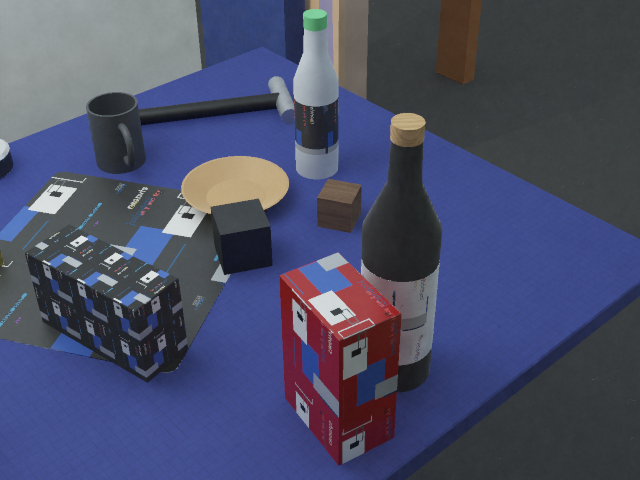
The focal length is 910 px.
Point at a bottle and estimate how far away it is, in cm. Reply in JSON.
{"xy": [405, 249], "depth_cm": 83.4}
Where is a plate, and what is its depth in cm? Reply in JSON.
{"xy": [234, 182], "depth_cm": 125.5}
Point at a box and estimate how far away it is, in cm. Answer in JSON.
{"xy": [340, 356], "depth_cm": 78.4}
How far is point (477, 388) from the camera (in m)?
0.951
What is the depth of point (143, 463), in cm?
87.7
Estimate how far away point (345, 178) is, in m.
1.269
